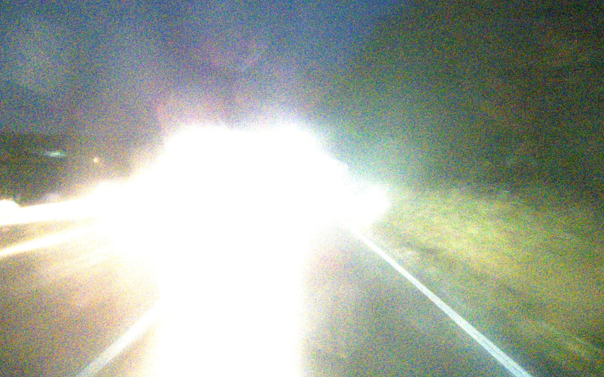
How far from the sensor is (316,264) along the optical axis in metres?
11.2

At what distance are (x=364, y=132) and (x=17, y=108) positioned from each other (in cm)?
2586

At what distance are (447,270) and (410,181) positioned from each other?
1732 centimetres

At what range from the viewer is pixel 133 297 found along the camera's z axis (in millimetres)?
7617

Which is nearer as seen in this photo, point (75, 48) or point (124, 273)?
point (124, 273)

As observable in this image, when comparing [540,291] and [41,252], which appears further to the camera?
[41,252]

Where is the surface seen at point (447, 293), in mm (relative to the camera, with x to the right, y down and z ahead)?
(1900, 1300, 7855)

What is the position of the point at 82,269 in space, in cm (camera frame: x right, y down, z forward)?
(-361, 128, 1007)

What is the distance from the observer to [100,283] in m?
8.77

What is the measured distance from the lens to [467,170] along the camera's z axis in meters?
24.5

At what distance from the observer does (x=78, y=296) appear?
7805 mm

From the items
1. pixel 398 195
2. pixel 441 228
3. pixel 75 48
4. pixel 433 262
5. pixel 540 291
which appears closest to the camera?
pixel 540 291

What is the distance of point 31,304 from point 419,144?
2575cm

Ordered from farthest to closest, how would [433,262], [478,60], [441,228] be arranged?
[478,60]
[441,228]
[433,262]

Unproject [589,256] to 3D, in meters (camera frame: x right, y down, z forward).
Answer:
(4.54, 1.02, 9.46)

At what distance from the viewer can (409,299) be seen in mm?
7853

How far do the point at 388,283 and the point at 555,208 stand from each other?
18.3 feet

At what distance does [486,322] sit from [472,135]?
1732 cm

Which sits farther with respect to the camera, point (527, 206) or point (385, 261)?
point (527, 206)

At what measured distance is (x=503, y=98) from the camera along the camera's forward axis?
56.9 ft

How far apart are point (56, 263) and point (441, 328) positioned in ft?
24.1

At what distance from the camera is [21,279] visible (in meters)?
9.44

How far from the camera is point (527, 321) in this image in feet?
21.7
